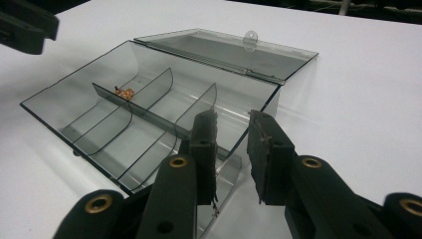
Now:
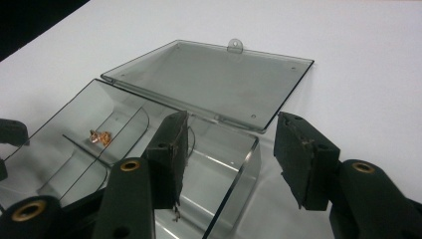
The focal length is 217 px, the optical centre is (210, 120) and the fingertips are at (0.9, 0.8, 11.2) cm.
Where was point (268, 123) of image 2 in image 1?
[287, 78]
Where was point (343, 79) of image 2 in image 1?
[342, 68]
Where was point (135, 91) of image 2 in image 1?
[170, 50]
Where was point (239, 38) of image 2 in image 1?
[255, 30]
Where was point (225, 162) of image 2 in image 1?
[239, 113]
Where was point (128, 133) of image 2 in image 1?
[151, 93]
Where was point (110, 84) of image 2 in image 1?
[144, 44]
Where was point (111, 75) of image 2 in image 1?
[144, 40]
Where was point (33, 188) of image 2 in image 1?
[56, 127]
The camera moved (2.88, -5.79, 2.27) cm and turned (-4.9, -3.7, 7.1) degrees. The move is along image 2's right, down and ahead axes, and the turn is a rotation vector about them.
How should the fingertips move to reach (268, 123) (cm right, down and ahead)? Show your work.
Match in image 1: (287, 78)
Lens distortion: small
Corrected for the turn = (287, 78) rotated by (4.9, 3.7, -7.1) degrees = (298, 46)
Shift in y = 46 - 123 = -77 px
Pixels from centre = 46 - 120 = -74 px
Depth = (focal length · move down - pixels from centre · move ahead) / shift = (217 · (-5.79) - (-74) · 2.27) / (-77) = (-1256.43 - (-167.98)) / (-77) = -1088.45 / (-77) = 14.1 cm
Right of the camera = (x - centre x) · depth / focal length = (268 - 210) · 14.1 / 217 = 3.8 cm
Down from the camera = (y - centre y) · depth / focal length = (123 - 120) · 14.1 / 217 = 0.2 cm
Offset = (right, down, depth) - fingertips = (3.8, 0.2, 14.1) - (0.9, 0.8, 11.2) = (2.9, -0.6, 2.9) cm
Between the fingers? no
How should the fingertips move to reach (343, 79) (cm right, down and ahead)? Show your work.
Match in image 1: (342, 68)
Lens distortion: small
Corrected for the turn = (342, 68) rotated by (4.9, 3.7, -7.1) degrees = (357, 27)
Shift in y = 27 - 79 = -52 px
Pixels from centre = 27 - 120 = -93 px
Depth = (focal length · move down - pixels from centre · move ahead) / shift = (217 · (-5.79) - (-93) · 2.27) / (-52) = (-1256.43 - (-211.11)) / (-52) = -1045.32 / (-52) = 20.1 cm
Right of the camera ≈ 12.5 cm
Down from the camera ≈ -3.9 cm
Offset = (right, down, depth) - fingertips = (12.5, -3.9, 20.1) - (0.9, 0.8, 11.2) = (11.6, -4.7, 8.9) cm
Between the fingers? no
